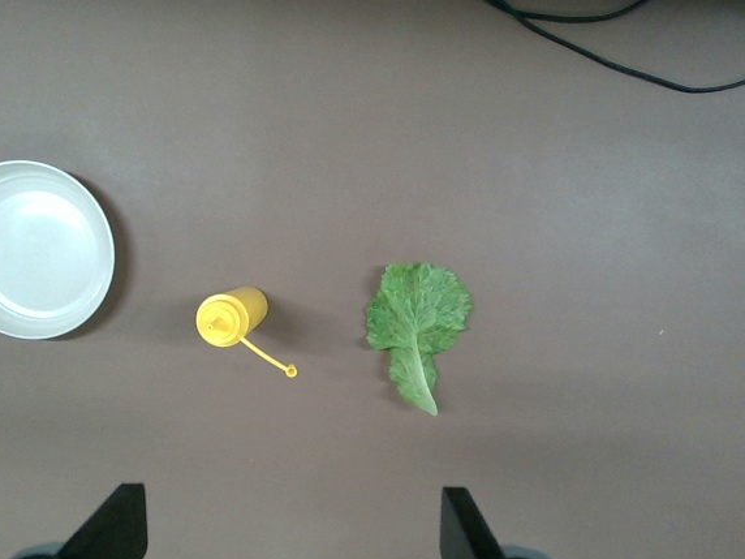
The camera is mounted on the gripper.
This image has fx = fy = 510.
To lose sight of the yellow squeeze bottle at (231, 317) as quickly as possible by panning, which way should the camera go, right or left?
right

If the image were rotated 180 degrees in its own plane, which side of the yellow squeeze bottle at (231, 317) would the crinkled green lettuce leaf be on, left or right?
left

